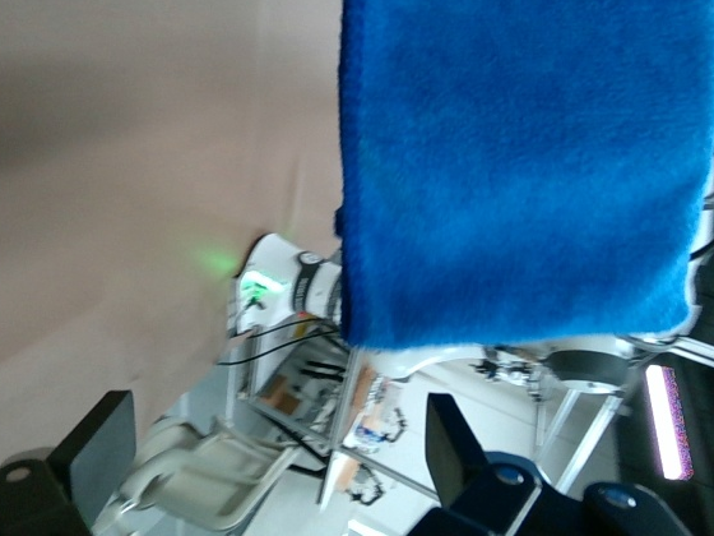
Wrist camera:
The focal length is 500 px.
Determine the lateral and vertical displacement of the end effector required to align it with the towel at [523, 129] in the gripper's own frame. Measure in inches. Roughly is fine. Don't use digits.
Answer: right by three inches, up by four inches
